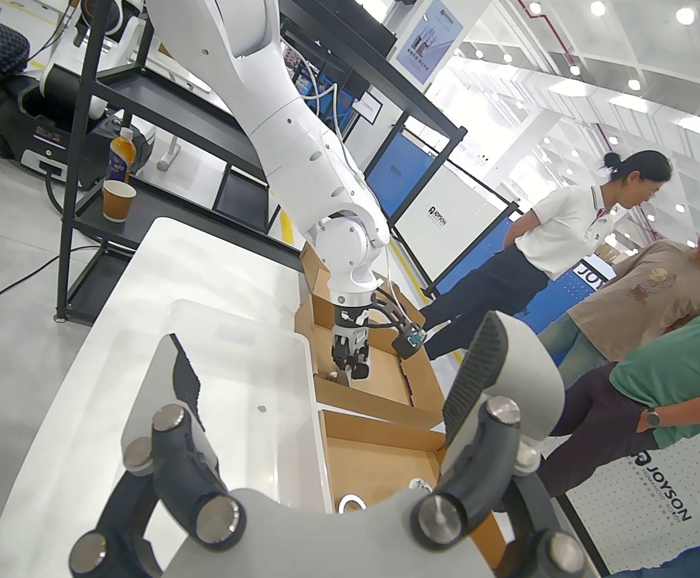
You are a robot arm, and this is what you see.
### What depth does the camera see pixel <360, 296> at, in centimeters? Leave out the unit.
46.5

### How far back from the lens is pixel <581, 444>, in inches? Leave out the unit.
40.5

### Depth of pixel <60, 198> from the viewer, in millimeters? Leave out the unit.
1150

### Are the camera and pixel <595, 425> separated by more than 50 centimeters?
yes

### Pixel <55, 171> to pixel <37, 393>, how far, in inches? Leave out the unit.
39.3

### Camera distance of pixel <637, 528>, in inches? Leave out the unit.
48.5

